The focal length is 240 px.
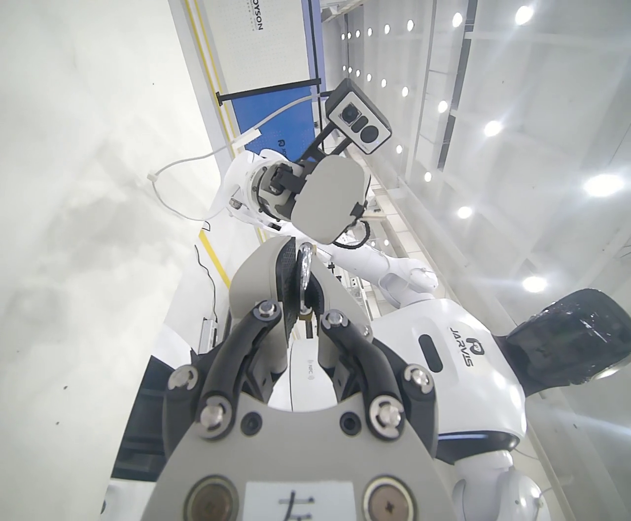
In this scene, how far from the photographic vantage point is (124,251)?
0.276 m

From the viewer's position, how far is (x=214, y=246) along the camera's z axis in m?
2.104

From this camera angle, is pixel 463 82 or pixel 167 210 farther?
pixel 463 82

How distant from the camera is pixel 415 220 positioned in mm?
5874

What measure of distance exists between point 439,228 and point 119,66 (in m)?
5.923

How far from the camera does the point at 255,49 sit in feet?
6.909

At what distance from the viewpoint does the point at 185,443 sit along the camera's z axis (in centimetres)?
5.6

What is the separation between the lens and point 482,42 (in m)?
3.310

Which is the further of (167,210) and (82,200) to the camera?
(167,210)

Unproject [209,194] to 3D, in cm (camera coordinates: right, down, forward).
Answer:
(-23.1, -15.7, 55.6)

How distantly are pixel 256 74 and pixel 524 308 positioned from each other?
5.433 m

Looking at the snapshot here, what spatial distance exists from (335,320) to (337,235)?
2.99 inches

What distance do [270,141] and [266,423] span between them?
9.942 ft

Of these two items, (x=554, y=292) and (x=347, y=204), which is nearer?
(x=347, y=204)

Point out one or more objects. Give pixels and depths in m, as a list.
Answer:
- torso (483, 394): 0.363 m
- white label (298, 503): 0.047 m

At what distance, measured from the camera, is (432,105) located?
15.460ft

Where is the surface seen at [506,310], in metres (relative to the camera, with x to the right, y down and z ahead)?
(3.802, 0.950, 4.333)

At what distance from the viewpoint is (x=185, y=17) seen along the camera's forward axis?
188.6 centimetres
